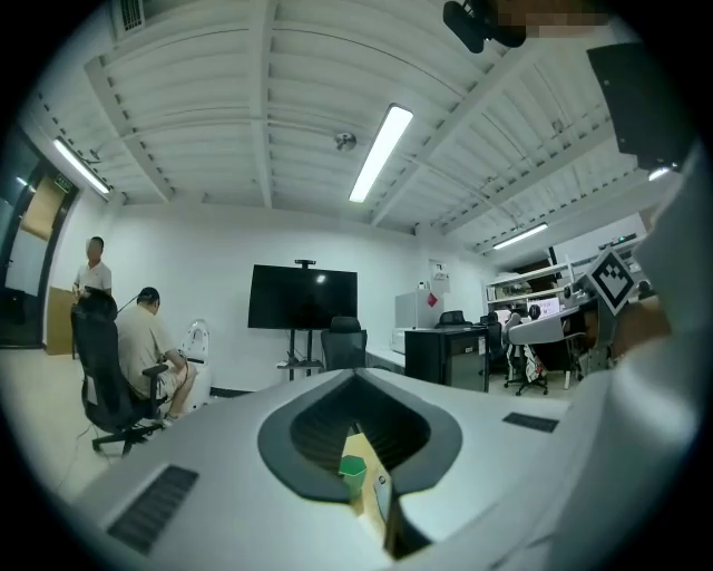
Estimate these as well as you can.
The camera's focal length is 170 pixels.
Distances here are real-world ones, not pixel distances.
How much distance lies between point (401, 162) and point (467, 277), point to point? 429 centimeters.
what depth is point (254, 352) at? 274 centimeters.
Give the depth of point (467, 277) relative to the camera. 513 centimeters.
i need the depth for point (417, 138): 219 centimeters.
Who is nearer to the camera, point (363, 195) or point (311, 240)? Point (363, 195).
